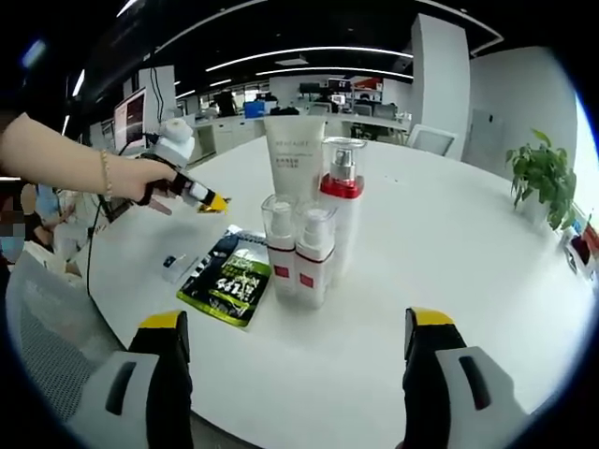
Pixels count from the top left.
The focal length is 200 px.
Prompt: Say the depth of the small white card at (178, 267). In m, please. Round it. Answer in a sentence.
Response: The camera is separated from the small white card at (178, 267) by 0.26 metres.

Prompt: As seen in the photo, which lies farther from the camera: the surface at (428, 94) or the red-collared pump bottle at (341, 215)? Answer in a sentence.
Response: Between the surface at (428, 94) and the red-collared pump bottle at (341, 215), the one lying at greater depth is the surface at (428, 94).

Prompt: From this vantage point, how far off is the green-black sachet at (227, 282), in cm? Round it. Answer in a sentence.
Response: The green-black sachet at (227, 282) appears at a camera distance of 24 centimetres.

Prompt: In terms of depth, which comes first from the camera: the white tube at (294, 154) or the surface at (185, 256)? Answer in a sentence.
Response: Of the white tube at (294, 154) and the surface at (185, 256), the one in front from the camera's view is the white tube at (294, 154).

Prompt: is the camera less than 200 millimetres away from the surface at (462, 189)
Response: no

